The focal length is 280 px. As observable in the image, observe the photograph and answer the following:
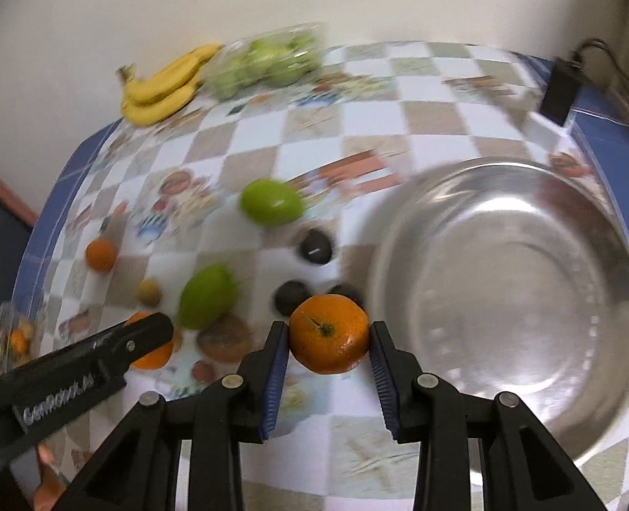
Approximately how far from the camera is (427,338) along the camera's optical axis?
0.540 feet

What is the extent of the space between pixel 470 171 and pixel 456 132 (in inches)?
3.42

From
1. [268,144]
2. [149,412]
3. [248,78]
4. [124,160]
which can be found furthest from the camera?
[124,160]

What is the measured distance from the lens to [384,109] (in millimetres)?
267

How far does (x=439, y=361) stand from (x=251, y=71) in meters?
0.400

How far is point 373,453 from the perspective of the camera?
0.141 m

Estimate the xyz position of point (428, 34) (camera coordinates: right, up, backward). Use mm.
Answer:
(178, 359, -315)

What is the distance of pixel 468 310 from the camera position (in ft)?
0.545

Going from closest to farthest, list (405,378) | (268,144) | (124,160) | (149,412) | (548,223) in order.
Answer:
(149,412) → (405,378) → (548,223) → (268,144) → (124,160)

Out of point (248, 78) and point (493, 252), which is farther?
point (248, 78)

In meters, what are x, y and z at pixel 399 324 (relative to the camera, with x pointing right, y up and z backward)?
(0.052, -0.043, -0.163)

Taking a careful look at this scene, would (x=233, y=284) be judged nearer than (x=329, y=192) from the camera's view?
Yes

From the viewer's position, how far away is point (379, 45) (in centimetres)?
33.9

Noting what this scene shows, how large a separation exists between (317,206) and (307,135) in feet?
0.307

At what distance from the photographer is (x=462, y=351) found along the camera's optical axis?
15.6 cm

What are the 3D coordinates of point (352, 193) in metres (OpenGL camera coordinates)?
(0.032, 0.052, -0.228)

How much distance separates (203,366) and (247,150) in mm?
222

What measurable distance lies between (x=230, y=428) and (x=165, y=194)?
0.301 m

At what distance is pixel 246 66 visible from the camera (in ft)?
1.022

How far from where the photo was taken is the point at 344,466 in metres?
0.141

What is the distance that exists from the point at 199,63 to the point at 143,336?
0.453 meters

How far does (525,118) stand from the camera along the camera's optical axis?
0.740 feet

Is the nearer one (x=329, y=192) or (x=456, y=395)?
(x=456, y=395)
